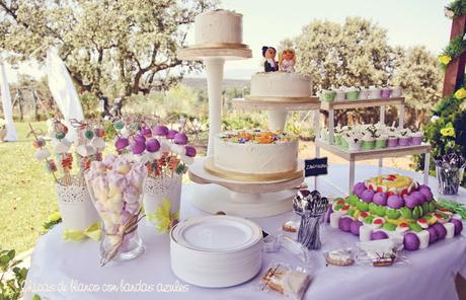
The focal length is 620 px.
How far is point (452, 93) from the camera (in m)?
3.215
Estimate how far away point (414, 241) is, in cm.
166.8
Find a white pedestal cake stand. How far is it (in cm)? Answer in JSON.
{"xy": [240, 194], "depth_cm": 201.7}
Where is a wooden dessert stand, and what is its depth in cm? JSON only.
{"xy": [369, 152], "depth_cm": 219.8}
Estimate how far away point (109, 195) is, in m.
1.497
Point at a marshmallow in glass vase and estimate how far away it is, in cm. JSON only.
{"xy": [118, 205], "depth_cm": 150.0}
